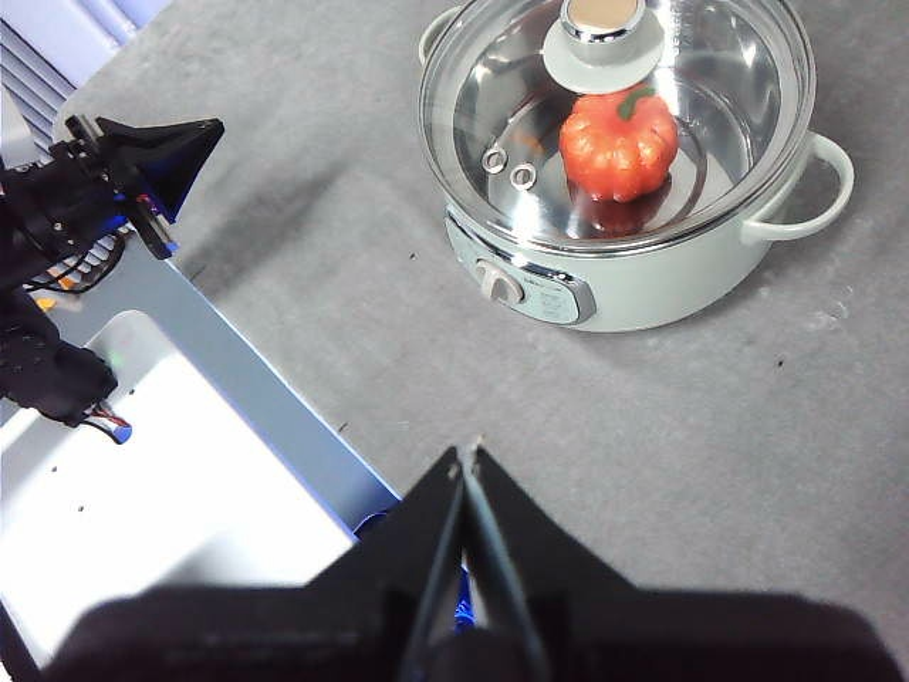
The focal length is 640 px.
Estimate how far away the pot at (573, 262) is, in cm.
38.1
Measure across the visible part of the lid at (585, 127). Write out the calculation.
Physical span ≈ 23.6 cm
Edge pixels: (422, 127), (806, 127)
Span in pixels = 806 − 422 = 384 px
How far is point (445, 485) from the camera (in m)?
0.109
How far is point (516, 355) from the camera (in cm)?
50.0
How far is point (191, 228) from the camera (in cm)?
62.7
